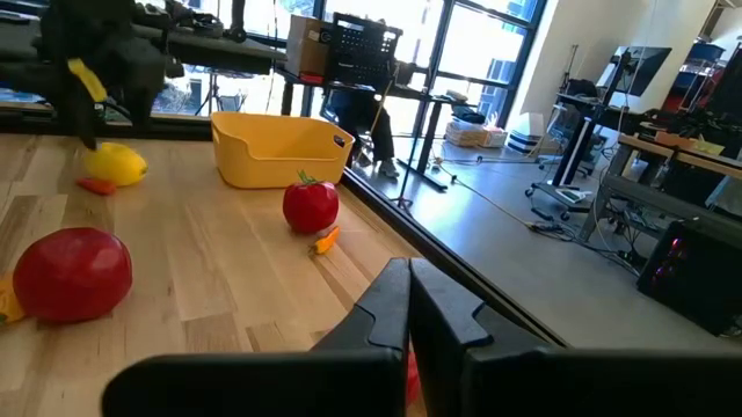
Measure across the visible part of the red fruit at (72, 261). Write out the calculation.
Actual size: about 6.5 cm
Edge pixels: (72, 228), (72, 321)
Size in the image = 321 - 228 = 93 px
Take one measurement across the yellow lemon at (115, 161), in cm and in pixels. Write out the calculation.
Actual size: about 4.7 cm
Edge pixels: (109, 179), (121, 144)
Size in the image = sqrt((121 - 109)^2 + (179 - 144)^2) = 37 px
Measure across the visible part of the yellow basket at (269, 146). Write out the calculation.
Actual size: about 19.6 cm
Edge pixels: (215, 150), (349, 150)
Size in the image = 349 - 215 = 134 px
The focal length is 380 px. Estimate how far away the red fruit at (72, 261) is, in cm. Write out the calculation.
Depth = focal length * actual size / size in the image = 380 * 6.5 / 93 = 26.6 cm
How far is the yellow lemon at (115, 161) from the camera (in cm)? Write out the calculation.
Depth = focal length * actual size / size in the image = 380 * 4.7 / 37 = 48.3 cm
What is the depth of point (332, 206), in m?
0.440
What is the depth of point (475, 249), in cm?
249.9
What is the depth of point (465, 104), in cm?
324.6
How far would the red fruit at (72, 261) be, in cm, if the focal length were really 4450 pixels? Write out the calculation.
Depth = focal length * actual size / size in the image = 4450 * 6.5 / 93 = 311.0 cm
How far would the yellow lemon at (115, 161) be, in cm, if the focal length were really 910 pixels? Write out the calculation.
Depth = focal length * actual size / size in the image = 910 * 4.7 / 37 = 115.6 cm
